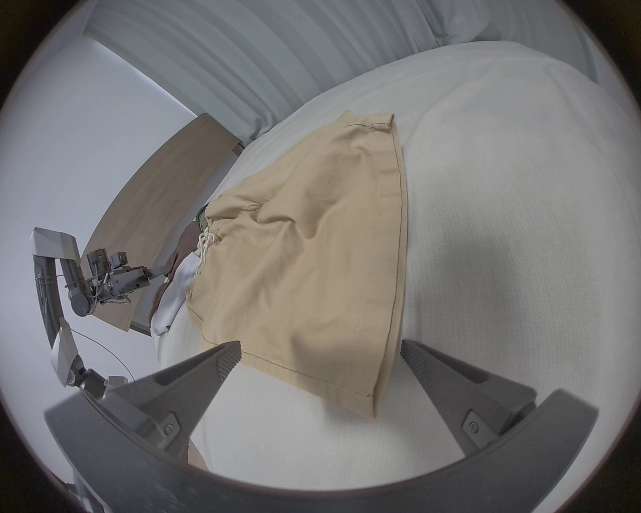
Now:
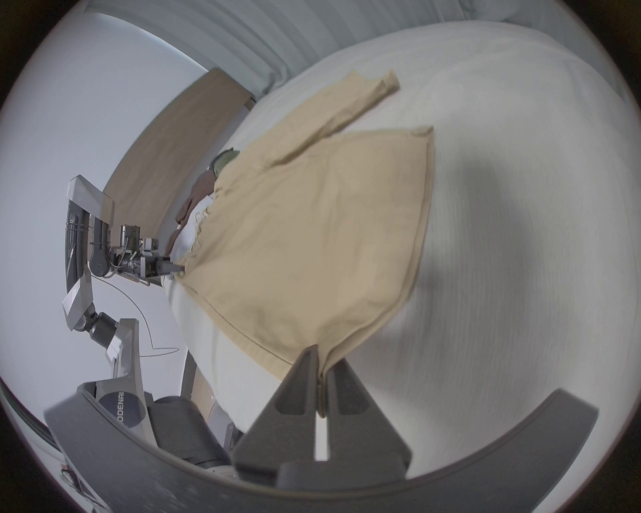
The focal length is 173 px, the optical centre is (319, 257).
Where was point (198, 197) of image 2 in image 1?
[183, 253]
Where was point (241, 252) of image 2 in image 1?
[222, 339]
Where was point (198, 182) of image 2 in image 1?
[184, 234]
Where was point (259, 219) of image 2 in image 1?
[239, 303]
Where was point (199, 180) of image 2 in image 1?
[185, 232]
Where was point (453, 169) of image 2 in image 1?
[461, 255]
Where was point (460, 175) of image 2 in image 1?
[471, 264]
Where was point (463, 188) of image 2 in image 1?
[476, 284]
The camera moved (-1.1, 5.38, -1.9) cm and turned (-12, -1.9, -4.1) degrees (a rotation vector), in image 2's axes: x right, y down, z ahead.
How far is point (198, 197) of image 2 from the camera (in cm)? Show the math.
Match in image 1: (183, 253)
Lens distortion: too large to triangulate
Estimated depth: about 45.9 cm
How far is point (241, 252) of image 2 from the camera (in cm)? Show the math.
Match in image 1: (222, 339)
Lens distortion: too large to triangulate
Estimated depth: about 20.9 cm
